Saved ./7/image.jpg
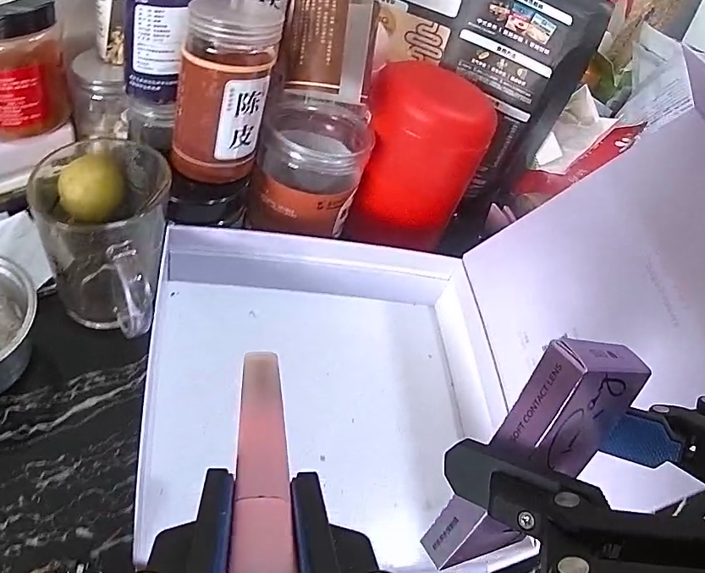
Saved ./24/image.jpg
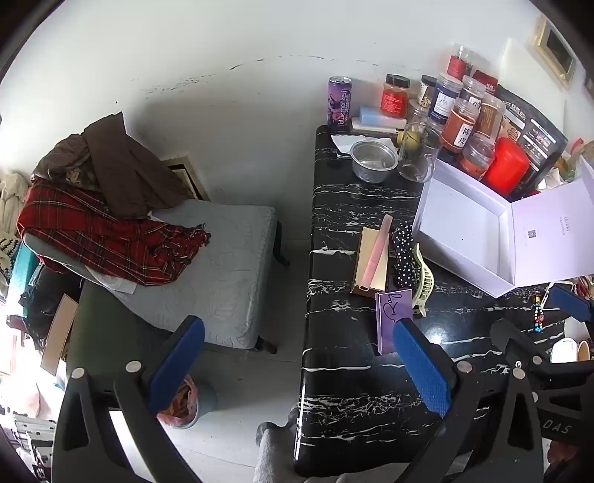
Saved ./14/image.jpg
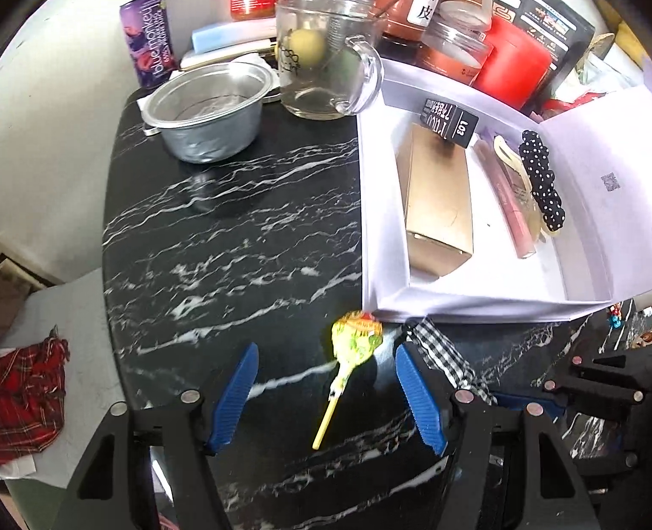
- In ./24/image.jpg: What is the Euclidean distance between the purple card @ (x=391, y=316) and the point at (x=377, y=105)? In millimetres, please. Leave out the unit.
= 523
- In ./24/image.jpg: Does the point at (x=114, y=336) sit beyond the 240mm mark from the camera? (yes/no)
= yes
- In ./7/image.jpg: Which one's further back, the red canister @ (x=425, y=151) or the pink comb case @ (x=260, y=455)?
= red canister
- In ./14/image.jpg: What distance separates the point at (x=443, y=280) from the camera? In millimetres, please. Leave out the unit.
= 162
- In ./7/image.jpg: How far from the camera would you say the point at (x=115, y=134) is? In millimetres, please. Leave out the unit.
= 382
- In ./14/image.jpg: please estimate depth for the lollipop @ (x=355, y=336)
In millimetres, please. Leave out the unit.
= 127
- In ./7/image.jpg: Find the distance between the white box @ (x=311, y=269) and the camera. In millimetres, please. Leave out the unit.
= 383
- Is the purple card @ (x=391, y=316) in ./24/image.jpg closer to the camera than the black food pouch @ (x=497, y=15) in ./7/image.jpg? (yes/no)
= yes
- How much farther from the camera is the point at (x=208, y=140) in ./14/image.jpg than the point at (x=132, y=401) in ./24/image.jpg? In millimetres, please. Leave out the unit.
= 101
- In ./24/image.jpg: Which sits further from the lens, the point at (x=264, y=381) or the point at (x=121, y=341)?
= point at (x=264, y=381)
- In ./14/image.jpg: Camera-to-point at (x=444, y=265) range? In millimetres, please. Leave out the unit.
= 144
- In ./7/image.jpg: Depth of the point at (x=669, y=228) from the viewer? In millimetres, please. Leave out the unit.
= 284
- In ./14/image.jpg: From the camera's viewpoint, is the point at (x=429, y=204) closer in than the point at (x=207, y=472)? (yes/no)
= no
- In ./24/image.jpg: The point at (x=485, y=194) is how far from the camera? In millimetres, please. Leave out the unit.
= 373
